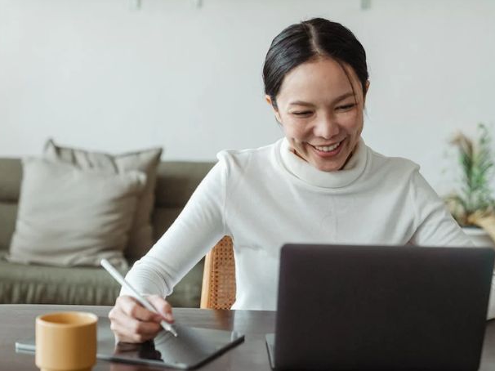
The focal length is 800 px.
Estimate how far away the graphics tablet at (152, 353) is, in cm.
114.2
